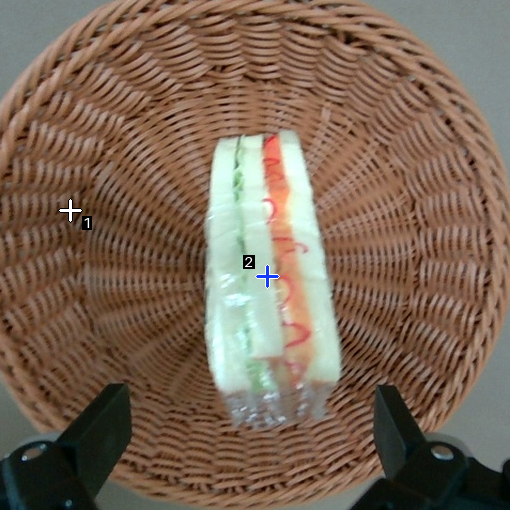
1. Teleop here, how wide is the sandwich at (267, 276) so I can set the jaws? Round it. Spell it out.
Two inches.
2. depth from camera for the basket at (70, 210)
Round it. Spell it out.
Ten inches.
